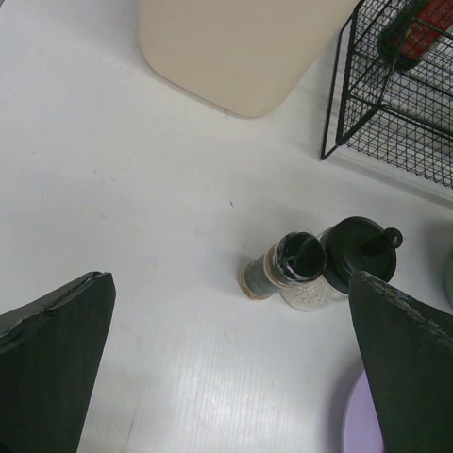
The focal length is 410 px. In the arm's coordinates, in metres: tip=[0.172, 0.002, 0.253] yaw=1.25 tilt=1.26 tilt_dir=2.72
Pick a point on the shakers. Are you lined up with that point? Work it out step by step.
Shakers: at (300, 269)
Where the gripper would land if lowered straight down: (155, 342)
Offset right in the image ≈ 0.092 m
Offset up in the image ≈ 0.046 m
Image right, in the arm's axes = (cos(yaw), sin(yaw)) = (cos(1.25), sin(1.25)) = (0.315, 0.949)
Image up, in the arm's axes = (-sin(yaw), cos(yaw)) = (-0.949, 0.315)
Move = offset right × image right + offset up × image up = 0.092 × (0.315, 0.949) + 0.046 × (-0.949, 0.315) = (-0.015, 0.102) m
New position = tip + move = (0.172, 0.002) + (-0.015, 0.102) = (0.157, 0.104) m
Length of the move = √((-0.015)² + 0.102²) = 0.103 m
Lined up (within 0.02 m)? 0.103 ≥ 0.02, so no
